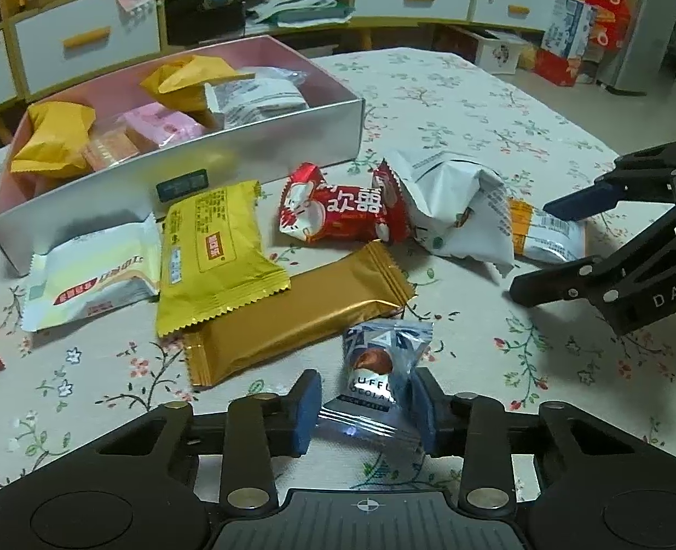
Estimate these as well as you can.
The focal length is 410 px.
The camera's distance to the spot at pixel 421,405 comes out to 11 centimetres.
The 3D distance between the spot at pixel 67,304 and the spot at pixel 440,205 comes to 20 centimetres.
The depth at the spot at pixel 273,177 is 26 centimetres.
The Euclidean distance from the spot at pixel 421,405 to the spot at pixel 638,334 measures 16 centimetres.
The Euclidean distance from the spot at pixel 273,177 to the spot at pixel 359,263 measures 10 centimetres.
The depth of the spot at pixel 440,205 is 19 centimetres.
